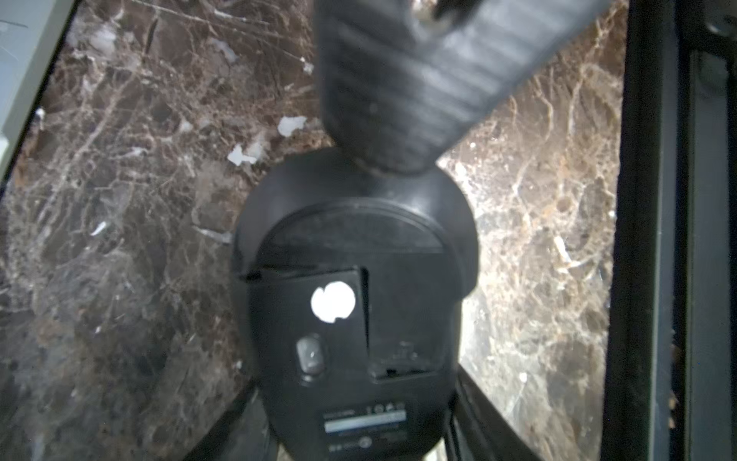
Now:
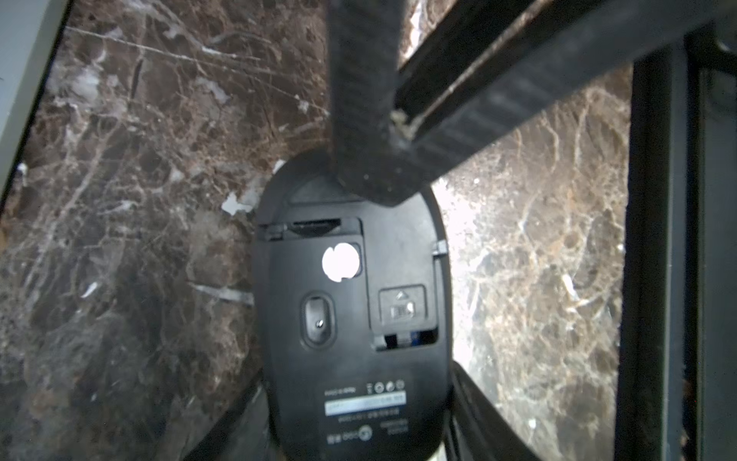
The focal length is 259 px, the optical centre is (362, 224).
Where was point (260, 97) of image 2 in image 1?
[268, 58]
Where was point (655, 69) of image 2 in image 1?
[648, 48]
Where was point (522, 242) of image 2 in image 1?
[516, 205]
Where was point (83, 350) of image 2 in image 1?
[89, 285]
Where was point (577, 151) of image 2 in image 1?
[571, 122]
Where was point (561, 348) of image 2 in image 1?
[552, 306]
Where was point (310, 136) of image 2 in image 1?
[314, 96]
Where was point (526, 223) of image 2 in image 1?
[520, 187]
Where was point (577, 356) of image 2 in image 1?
[568, 315]
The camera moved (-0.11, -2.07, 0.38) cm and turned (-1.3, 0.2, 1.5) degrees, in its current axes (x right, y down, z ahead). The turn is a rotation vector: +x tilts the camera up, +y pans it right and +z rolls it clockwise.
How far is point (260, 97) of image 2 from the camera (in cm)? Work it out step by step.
In image 1: (268, 58)
Lens distortion: small, but non-square pixels can throw off triangulation
Estimated depth ≈ 11.2 cm
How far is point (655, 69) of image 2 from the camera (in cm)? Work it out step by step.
In image 1: (648, 48)
Lens distortion: small, but non-square pixels can throw off triangulation
Estimated depth ≈ 13.6 cm
